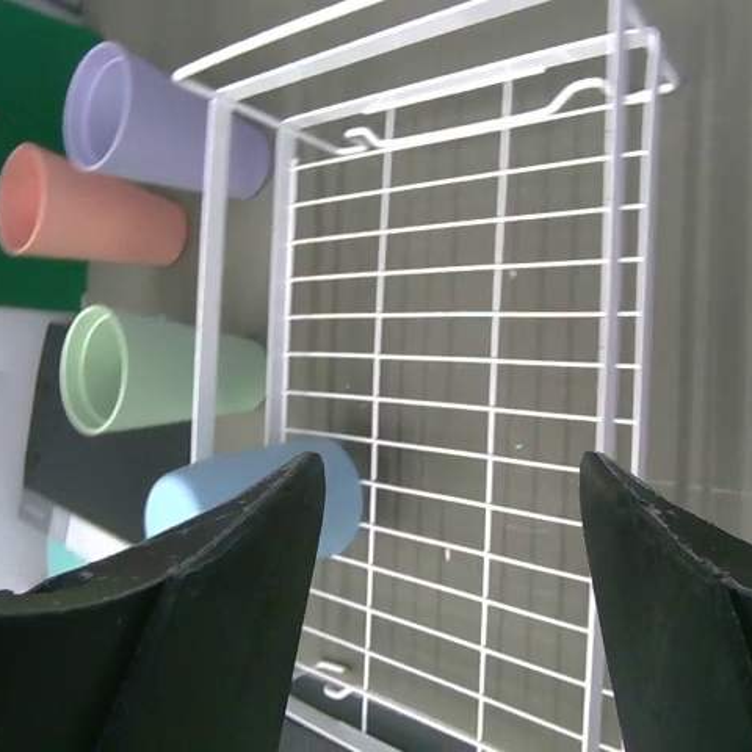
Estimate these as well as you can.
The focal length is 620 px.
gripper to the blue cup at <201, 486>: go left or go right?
Left, that's it.

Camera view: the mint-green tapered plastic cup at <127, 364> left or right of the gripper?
I'm going with left.

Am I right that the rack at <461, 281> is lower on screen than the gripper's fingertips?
No.

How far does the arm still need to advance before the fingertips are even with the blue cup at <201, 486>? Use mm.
81 millimetres ahead.

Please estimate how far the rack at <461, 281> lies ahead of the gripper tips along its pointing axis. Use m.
0.228 metres forward.

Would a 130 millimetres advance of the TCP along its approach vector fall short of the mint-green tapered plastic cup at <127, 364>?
yes

